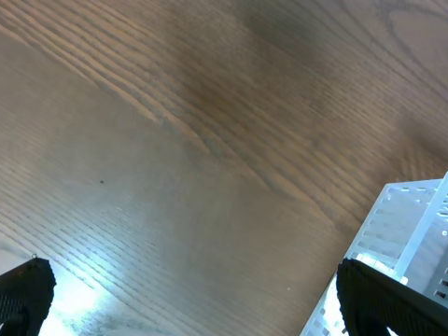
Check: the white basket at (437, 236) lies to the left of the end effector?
No.
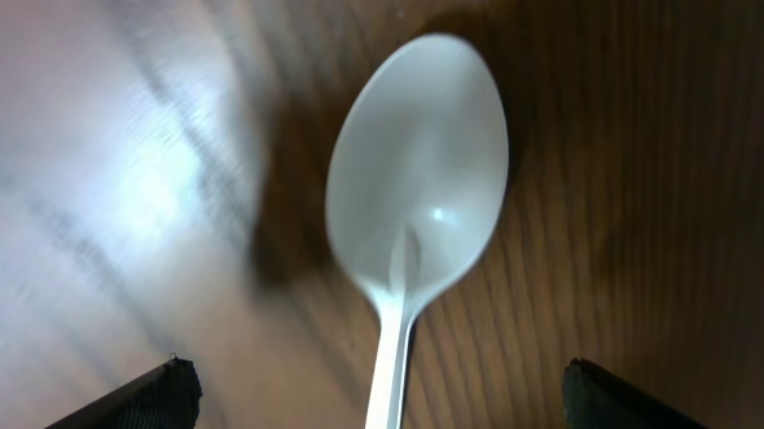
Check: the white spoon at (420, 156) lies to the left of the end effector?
No.
